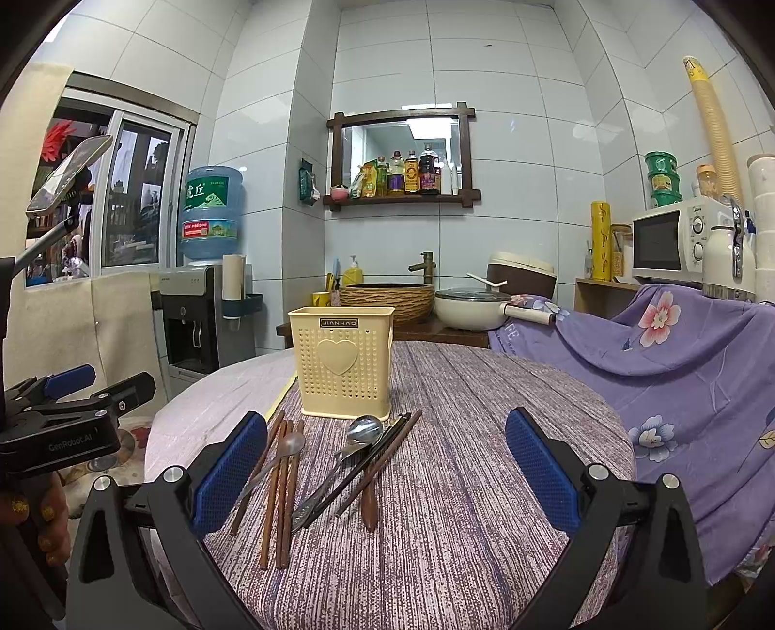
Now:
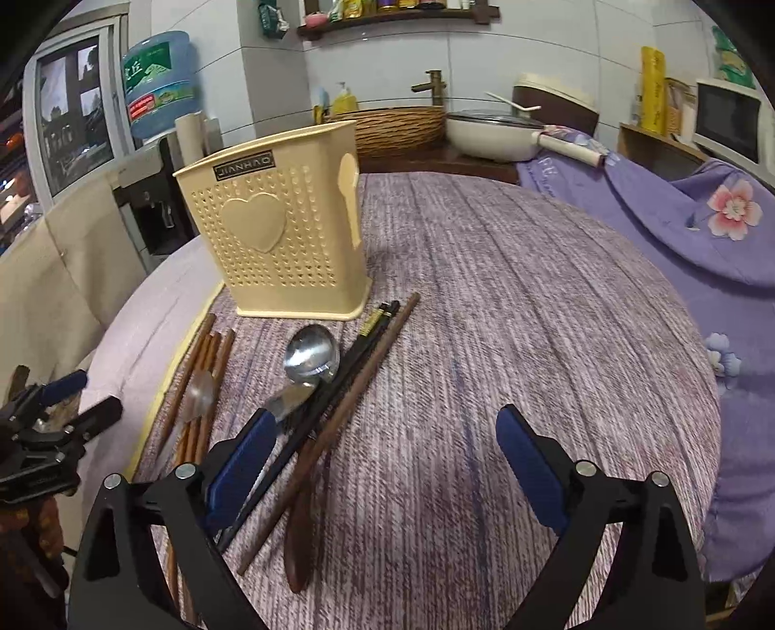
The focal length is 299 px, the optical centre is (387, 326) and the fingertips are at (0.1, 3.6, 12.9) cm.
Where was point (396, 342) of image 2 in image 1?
[411, 430]
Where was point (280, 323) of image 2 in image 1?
[335, 421]
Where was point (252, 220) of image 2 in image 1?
[336, 354]
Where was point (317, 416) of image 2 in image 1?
[371, 457]
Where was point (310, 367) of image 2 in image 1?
[368, 433]
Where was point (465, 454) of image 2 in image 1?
[454, 471]
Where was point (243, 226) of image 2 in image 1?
[329, 356]
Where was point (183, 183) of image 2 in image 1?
[294, 321]
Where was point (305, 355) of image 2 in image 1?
[364, 427]
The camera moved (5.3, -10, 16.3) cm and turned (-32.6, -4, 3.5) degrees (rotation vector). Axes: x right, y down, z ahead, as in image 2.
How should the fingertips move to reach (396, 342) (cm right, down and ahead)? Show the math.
In image 1: (411, 430)
Lens distortion: too large to triangulate
Estimated depth ≈ 22.7 cm
Right of the camera = (x − centre x) × depth / focal length = (396 − 387) × 22.7 / 299 = 0.7 cm
Down from the camera = (y − centre y) × depth / focal length = (342 − 326) × 22.7 / 299 = 1.2 cm
Offset = (right, down, depth) − fingertips = (0.7, 1.2, 22.7) − (0.1, 3.6, 12.9) = (0.6, -2.4, 9.8) cm
Would the fingertips close on that exact spot? no
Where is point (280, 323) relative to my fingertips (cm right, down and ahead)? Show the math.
In image 1: (335, 421)
Lens distortion: small
With the camera's turn undone = (335, 421) rotated by (32.6, 4, -3.5) degrees = (358, 248)
Parallax in x = 358 − 280 = 78 px
Pixels from centre = 358 − 387 = -29 px
Depth = (focal length × move right − pixels from centre × move ahead) / parallax = (299 × 5.3 − (-29) × 16.3) / 78 = (1584.7 − (-472.7)) / 78 = 2057.4 / 78 = 26.4 cm
Right of the camera ≈ -9.8 cm
Down from the camera ≈ -0.3 cm
Offset = (right, down, depth) − fingertips = (-9.8, -0.3, 26.4) − (0.1, 3.6, 12.9) = (-9.9, -3.9, 13.5) cm
Would the fingertips close on that exact spot? no
